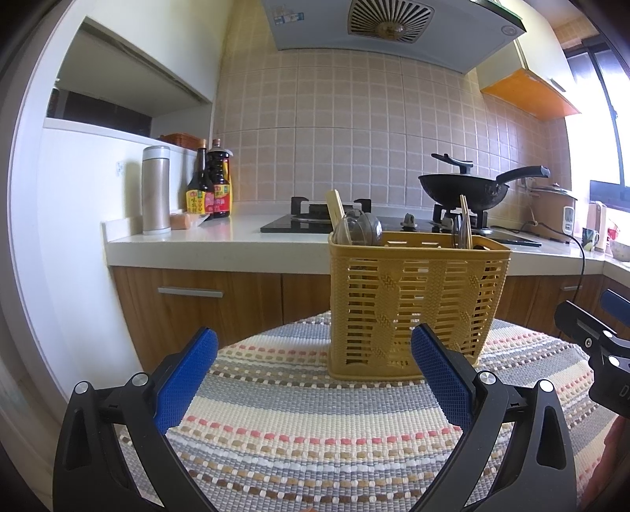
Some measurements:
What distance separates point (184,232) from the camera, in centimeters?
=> Around 46 cm
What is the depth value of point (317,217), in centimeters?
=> Around 62 cm
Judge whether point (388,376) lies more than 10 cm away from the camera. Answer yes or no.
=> Yes
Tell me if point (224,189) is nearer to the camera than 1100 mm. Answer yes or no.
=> Yes
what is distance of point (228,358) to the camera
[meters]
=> Around 0.26 m
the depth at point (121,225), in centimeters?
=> Around 42 cm
